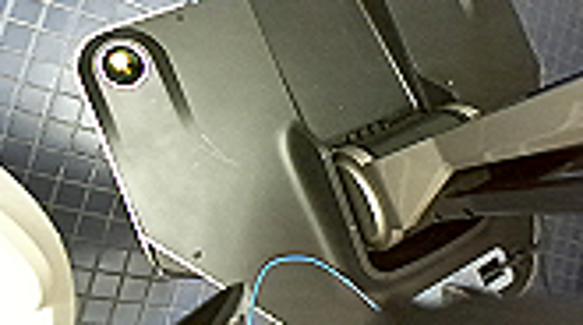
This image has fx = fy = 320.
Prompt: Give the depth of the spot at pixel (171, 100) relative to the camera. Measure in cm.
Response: 37.8 centimetres

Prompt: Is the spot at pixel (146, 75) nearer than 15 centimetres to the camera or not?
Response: nope

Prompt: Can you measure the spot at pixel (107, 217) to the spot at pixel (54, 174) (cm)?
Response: 12.3 centimetres

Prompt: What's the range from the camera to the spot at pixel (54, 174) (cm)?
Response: 59.2 centimetres

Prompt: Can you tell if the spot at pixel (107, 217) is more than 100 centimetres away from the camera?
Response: nope

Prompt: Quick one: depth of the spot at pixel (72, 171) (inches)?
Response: 23.6 inches

